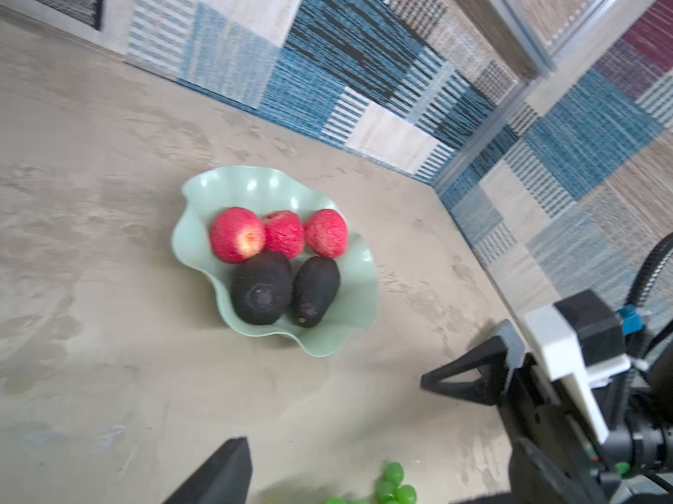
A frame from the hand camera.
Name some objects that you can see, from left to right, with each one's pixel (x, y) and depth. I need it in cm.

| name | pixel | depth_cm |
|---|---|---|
| red fruit | [237, 235] | 32.6 |
| dark avocado | [261, 289] | 30.5 |
| light green bowl | [264, 191] | 39.5 |
| red fruit | [285, 231] | 37.1 |
| dark avocado | [317, 283] | 35.4 |
| red fruit | [326, 232] | 38.7 |

